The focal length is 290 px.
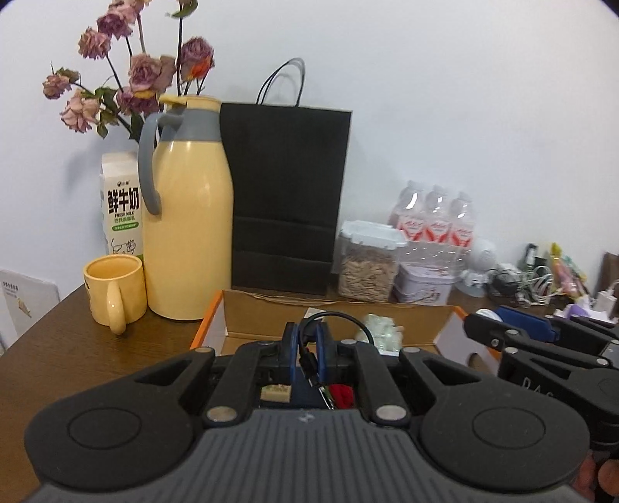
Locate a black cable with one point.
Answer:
(310, 362)

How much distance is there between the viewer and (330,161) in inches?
18.07

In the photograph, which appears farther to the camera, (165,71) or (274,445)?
(165,71)

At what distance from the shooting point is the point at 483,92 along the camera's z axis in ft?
1.660

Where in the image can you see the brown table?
[58,348]

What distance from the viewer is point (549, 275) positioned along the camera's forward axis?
0.555m

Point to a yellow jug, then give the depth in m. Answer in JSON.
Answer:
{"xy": [190, 217], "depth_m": 0.352}

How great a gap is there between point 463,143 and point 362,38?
0.322 metres

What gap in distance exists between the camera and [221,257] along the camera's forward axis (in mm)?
410

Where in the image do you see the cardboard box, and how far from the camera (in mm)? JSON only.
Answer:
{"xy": [271, 315], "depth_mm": 365}

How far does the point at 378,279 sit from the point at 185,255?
327mm

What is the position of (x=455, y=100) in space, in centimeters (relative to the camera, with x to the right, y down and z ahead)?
(33.4, -35.5, 51.8)

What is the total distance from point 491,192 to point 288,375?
2.309 ft

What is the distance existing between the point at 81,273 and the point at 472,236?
1.060 m

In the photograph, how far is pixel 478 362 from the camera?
0.298m

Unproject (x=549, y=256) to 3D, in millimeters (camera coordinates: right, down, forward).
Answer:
(702, -5, 620)

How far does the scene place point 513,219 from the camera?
613mm

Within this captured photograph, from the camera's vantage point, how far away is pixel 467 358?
1.049 feet

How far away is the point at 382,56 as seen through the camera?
48.9 cm

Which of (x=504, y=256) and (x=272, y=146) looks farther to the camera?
(x=504, y=256)
